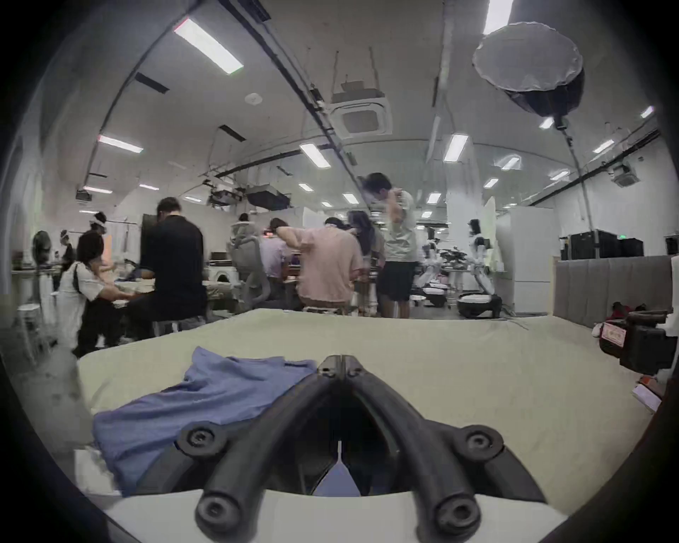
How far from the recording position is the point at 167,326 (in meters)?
0.899

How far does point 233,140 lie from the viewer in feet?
16.960

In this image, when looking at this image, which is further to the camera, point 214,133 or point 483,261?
point 214,133

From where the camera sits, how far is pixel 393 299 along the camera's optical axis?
1810mm

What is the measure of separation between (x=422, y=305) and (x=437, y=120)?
13.688 ft

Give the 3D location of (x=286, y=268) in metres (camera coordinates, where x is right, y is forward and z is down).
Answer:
(-0.510, 1.894, -0.036)

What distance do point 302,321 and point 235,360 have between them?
0.537 m

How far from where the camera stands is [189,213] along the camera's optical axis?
5461 mm

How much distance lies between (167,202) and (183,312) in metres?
0.748

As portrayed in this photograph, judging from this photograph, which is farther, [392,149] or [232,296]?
[392,149]

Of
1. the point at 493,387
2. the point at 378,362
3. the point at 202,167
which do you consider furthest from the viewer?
the point at 202,167

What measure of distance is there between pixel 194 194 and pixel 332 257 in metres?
7.207

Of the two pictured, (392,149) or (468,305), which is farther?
(392,149)

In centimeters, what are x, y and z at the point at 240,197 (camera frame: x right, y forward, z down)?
(-379.6, 677.0, -287.2)

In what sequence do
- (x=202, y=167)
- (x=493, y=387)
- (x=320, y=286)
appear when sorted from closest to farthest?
(x=493, y=387) < (x=320, y=286) < (x=202, y=167)

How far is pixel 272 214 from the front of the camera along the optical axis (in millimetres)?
7418

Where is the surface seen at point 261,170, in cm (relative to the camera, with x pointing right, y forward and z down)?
(-298.8, 672.2, -387.5)

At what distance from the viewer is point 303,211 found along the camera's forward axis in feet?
23.860

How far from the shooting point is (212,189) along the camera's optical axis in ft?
19.214

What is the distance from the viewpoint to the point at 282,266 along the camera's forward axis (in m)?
1.867

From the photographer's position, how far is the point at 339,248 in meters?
1.532

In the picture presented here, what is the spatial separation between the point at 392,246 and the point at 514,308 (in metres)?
2.437

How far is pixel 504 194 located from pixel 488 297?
561.2 cm
